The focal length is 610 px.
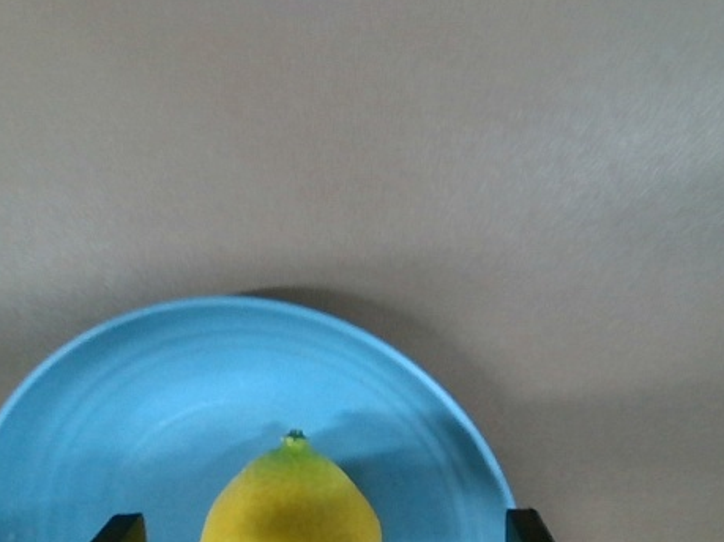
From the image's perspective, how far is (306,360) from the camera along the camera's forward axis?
210 mm

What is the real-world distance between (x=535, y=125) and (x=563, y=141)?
0.037 feet

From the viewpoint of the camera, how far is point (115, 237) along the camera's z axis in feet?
0.748

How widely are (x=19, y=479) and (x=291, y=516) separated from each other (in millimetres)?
109

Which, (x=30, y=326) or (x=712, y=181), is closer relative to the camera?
(x=712, y=181)

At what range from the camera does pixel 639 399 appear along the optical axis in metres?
0.214

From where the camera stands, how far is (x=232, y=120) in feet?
0.728

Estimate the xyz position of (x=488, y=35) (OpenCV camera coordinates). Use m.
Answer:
(0.043, -0.081, 0.212)

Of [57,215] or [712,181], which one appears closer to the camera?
[712,181]

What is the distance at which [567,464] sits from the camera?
21.7cm

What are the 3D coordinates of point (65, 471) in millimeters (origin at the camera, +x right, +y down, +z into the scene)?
(-108, 74, 220)

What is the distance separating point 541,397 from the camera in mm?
217

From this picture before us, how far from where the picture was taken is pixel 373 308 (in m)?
0.221

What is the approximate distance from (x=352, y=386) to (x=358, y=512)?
0.043 m

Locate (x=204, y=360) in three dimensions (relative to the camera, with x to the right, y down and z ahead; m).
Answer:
(-0.055, 0.031, 0.214)

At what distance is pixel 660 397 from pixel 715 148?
8.8 cm

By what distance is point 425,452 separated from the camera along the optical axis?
0.687 ft

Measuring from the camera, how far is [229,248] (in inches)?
8.83

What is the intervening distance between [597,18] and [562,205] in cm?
6.4

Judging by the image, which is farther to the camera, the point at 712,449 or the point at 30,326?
the point at 30,326

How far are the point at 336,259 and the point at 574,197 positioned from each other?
3.40 inches
